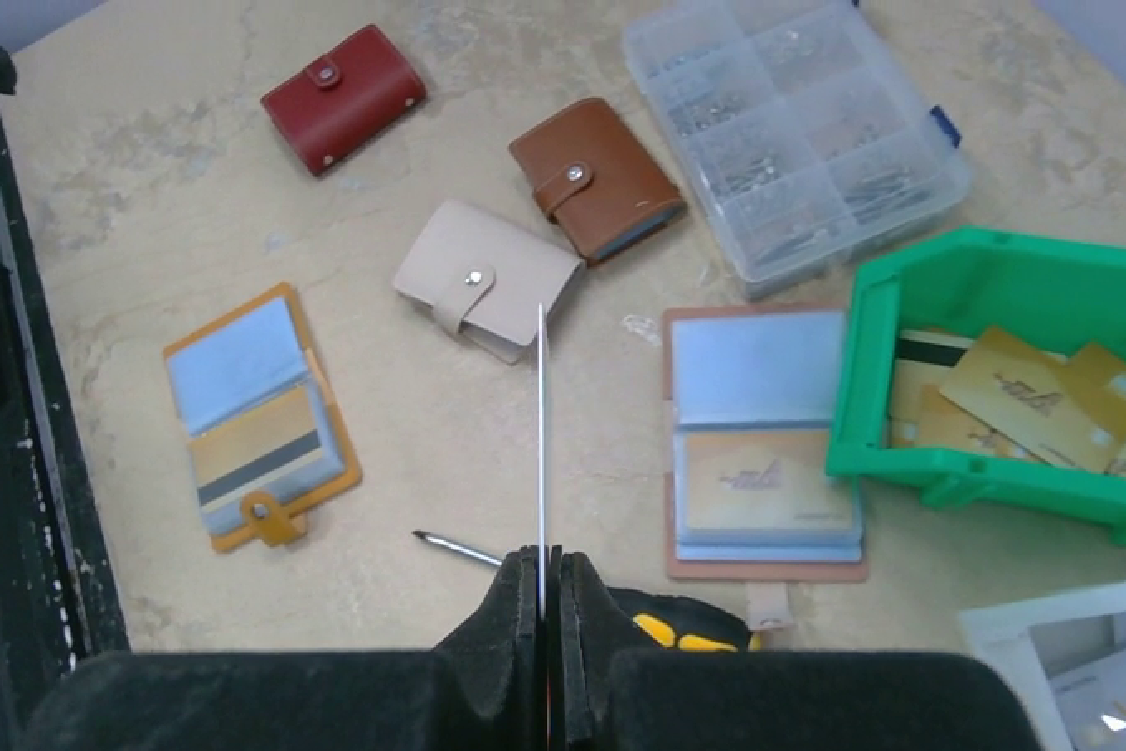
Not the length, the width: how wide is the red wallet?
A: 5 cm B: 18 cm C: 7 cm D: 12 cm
C

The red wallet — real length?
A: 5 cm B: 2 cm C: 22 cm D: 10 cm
D

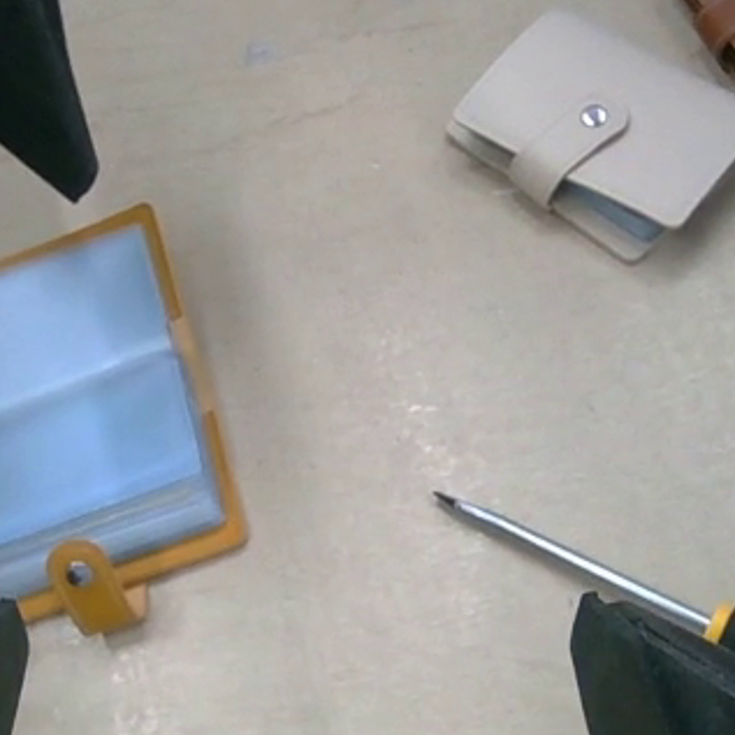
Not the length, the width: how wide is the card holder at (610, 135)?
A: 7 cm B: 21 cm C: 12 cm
A

